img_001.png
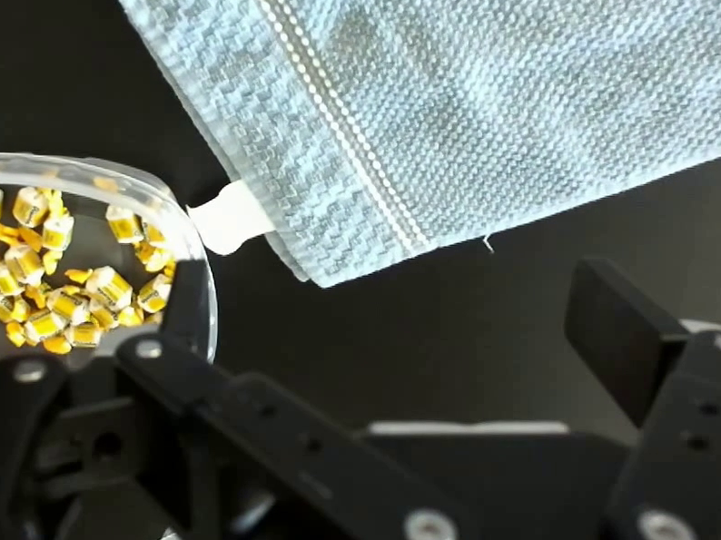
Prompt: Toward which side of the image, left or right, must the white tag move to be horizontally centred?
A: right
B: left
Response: A

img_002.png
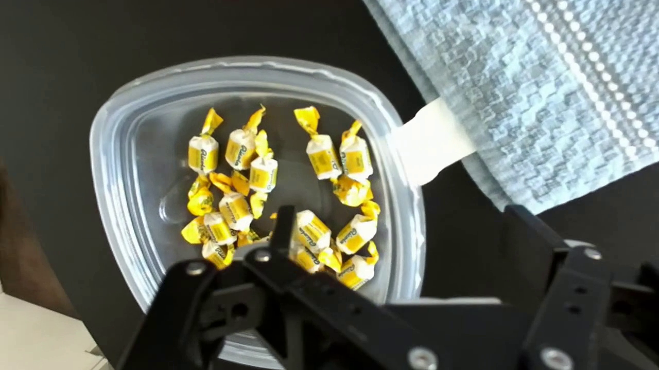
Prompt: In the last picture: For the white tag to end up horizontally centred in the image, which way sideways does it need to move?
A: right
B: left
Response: B

